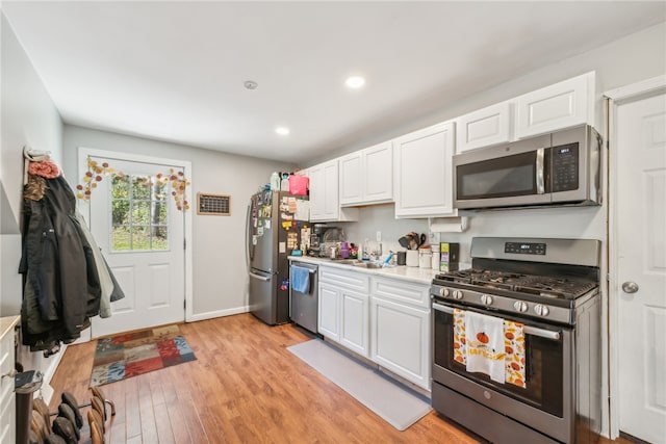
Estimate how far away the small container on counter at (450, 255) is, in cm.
242.8
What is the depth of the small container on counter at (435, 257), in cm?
255.7
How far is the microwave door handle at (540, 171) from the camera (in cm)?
174.3
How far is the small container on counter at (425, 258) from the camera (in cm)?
261.9
